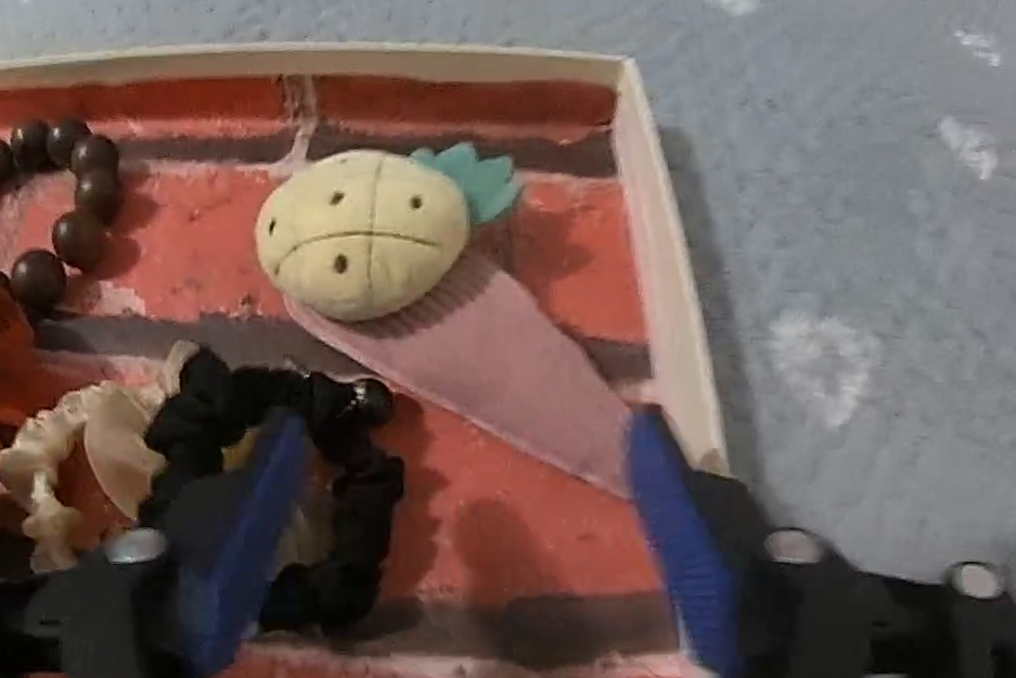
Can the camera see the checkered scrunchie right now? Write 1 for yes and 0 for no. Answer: 0
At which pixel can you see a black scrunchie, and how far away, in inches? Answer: column 330, row 484, 5.9 in
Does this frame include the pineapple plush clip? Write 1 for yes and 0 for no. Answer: 1
